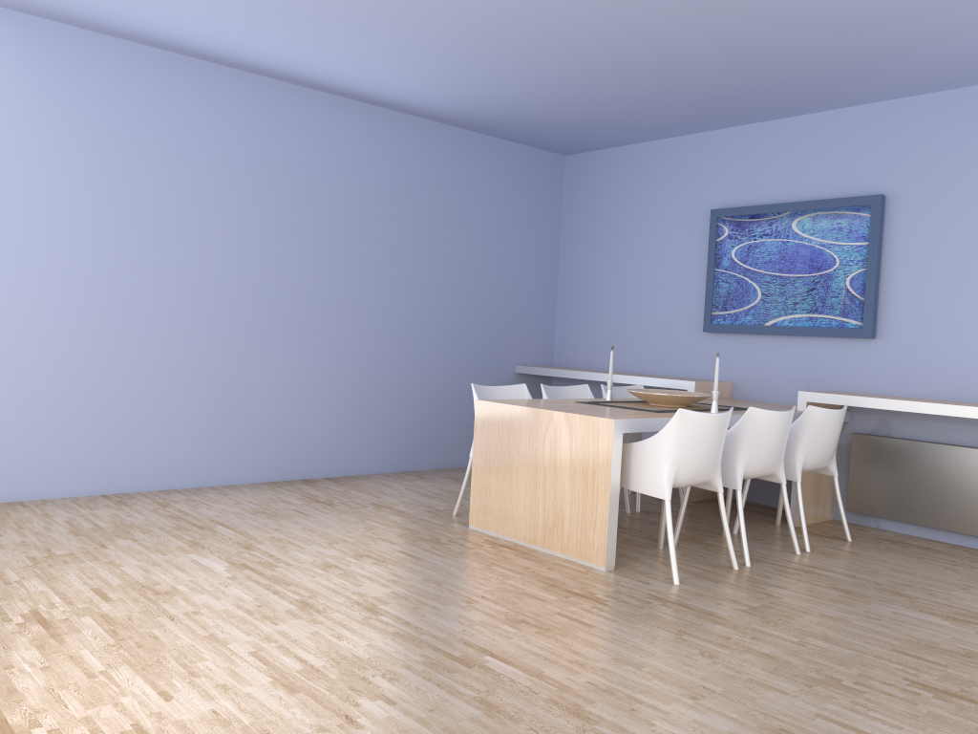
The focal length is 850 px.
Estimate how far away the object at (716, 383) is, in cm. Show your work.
Edge pixels: (717, 352), (714, 414)
Real span: about 33.7 cm
Span in the image = sqrt((717 - 714)^2 + (414 - 352)^2) = 62 px
Depth = focal length * real span / span in the image = 850 * 33.7 / 62 = 462.0 cm
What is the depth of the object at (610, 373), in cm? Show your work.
Edge pixels: (613, 346), (608, 400)
Real span: about 33.5 cm
Span in the image = sqrt((613 - 608)^2 + (400 - 346)^2) = 54 px
Depth = focal length * real span / span in the image = 850 * 33.5 / 54 = 527.3 cm
